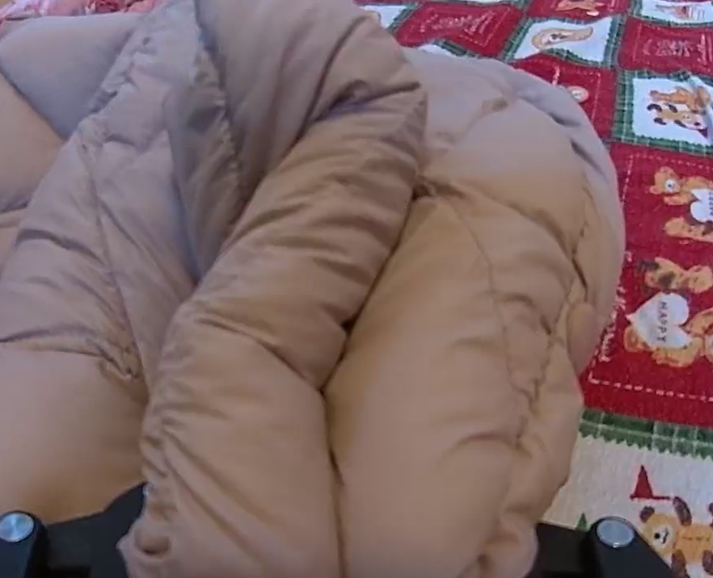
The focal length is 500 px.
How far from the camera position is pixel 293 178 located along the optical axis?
8.3 centimetres

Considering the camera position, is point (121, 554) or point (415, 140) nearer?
point (121, 554)

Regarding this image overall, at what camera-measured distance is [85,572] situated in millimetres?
62

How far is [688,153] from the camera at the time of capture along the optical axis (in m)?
0.22

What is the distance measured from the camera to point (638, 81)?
27.1 cm

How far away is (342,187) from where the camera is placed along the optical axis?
8.3cm

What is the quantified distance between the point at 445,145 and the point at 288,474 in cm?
7.1

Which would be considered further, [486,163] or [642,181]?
[642,181]

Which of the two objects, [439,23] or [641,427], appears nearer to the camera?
[641,427]

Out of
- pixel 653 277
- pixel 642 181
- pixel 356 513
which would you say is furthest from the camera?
pixel 642 181

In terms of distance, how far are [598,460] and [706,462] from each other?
3.9 centimetres

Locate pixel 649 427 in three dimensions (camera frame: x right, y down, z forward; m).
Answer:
(0.099, 0.046, 0.140)

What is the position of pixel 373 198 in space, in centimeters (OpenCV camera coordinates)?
(0.3, -1.6, 8.5)

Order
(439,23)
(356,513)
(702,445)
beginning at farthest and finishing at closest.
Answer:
(439,23)
(702,445)
(356,513)

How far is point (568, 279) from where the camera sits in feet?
0.30

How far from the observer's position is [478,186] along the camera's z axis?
0.09 metres

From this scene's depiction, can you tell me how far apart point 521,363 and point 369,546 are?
39 millimetres

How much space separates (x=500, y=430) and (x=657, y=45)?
0.37 m

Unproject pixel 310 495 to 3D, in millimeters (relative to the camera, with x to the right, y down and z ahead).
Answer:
(-6, 27, 62)

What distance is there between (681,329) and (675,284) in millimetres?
23

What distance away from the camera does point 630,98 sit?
0.856 ft

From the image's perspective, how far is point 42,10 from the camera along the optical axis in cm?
49.6

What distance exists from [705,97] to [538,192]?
259mm
